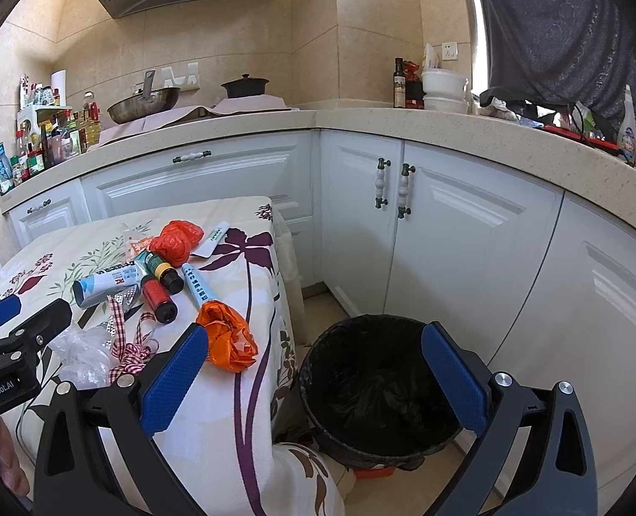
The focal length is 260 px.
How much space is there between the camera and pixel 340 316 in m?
1.026

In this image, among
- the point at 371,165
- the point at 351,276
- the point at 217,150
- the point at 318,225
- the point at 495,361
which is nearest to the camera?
the point at 495,361

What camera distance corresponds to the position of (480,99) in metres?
0.650

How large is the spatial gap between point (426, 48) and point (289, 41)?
2.364ft

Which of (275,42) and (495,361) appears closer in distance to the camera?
(495,361)

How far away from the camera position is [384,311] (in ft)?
2.378

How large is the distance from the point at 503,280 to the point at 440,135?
0.265m

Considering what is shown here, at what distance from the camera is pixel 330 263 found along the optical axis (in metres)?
1.002

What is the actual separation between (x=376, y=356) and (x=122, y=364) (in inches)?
17.28

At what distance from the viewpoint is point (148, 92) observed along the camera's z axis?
1.956 feet

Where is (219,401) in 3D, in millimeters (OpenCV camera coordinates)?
(-66, 98, 147)

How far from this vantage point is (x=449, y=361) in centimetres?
8.4

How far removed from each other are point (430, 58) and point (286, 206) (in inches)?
34.54

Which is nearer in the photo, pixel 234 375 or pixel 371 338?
pixel 234 375

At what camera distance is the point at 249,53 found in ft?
3.217

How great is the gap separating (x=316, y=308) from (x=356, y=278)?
0.305 m

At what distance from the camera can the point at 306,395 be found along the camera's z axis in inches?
12.84

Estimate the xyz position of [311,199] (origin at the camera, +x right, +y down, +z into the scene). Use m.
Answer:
(-0.023, -0.210, 0.921)

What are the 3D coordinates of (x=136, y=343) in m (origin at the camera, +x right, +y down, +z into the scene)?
(-0.154, 0.074, 0.172)

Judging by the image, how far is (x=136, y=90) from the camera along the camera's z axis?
0.669m

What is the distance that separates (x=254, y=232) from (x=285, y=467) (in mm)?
303

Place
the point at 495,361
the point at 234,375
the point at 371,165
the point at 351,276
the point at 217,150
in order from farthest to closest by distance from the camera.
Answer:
the point at 351,276 > the point at 217,150 > the point at 371,165 > the point at 495,361 > the point at 234,375

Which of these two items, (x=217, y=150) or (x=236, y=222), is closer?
(x=236, y=222)
